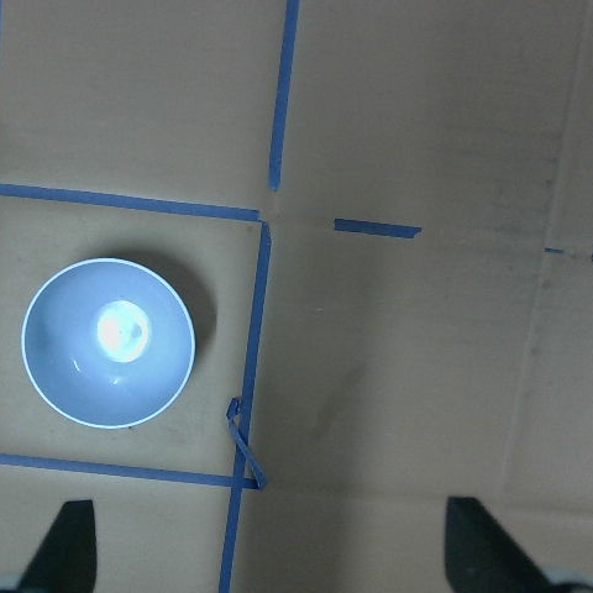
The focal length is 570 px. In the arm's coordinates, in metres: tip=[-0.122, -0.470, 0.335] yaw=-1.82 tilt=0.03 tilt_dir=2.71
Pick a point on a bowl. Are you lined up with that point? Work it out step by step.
Bowl: pixel (109, 340)
Going straight down, the gripper lands at: (246, 312)
Error right in the image ≈ -0.119 m
Error up in the image ≈ -0.023 m
Image right, in the arm's axes = (cos(yaw), sin(yaw)) = (cos(-1.82), sin(-1.82)) = (-0.247, -0.969)
Image up, in the arm's axes = (-sin(yaw), cos(yaw)) = (0.969, -0.247)
Move = error right × image right + error up × image up = -0.119 × (-0.247, -0.969) + (-0.023) × (0.969, -0.247) = (0.007, 0.121) m
Goal = tip + move = (-0.122, -0.470) + (0.007, 0.121) = (-0.115, -0.349) m
Distance to move = √(0.007² + 0.121²) = 0.121 m
Lined up (within 0.02 m)? 0.121 ≥ 0.02, so no
